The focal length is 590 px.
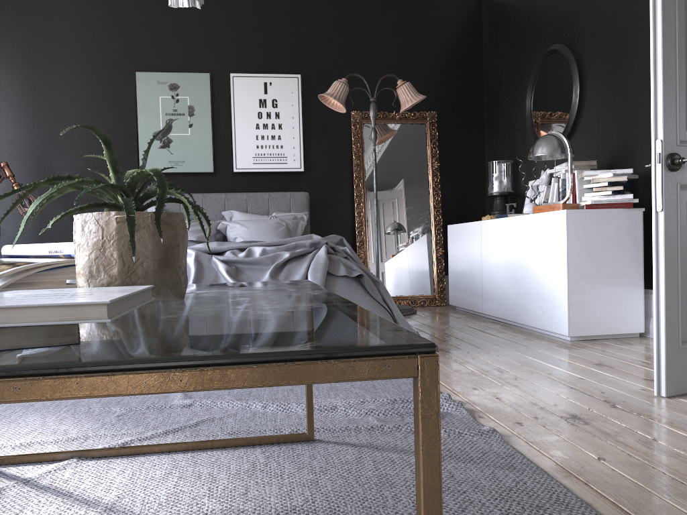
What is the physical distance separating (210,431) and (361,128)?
493 cm

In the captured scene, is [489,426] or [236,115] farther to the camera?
[236,115]

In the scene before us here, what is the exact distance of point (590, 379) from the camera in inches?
113

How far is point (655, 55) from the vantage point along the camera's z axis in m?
2.47

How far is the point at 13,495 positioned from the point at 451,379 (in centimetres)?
195

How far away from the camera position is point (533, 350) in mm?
3719

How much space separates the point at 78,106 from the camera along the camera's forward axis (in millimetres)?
6188

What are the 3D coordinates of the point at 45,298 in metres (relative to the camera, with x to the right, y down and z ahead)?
(-0.36, 0.04, 0.72)

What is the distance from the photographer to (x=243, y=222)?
5876 mm

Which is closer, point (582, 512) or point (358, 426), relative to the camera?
point (582, 512)

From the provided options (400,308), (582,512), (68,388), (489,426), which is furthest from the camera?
(400,308)

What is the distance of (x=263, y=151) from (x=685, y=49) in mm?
4560

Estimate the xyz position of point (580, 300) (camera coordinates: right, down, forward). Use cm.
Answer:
(158, 20, 395)

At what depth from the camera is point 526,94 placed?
5822mm

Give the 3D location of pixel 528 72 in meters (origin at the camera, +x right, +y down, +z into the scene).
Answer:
(1.79, -1.91, 5.76)

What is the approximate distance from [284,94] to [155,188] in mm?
5358

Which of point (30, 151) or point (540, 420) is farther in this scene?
point (30, 151)

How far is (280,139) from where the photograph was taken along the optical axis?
255 inches

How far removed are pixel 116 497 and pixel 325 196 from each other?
521 cm

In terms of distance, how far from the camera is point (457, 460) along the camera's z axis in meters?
1.83

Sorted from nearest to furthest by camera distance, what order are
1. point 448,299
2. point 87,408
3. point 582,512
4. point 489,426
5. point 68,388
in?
point 68,388
point 582,512
point 489,426
point 87,408
point 448,299

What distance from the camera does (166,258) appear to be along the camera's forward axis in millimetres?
1260

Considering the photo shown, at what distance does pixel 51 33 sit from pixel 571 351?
19.2 feet
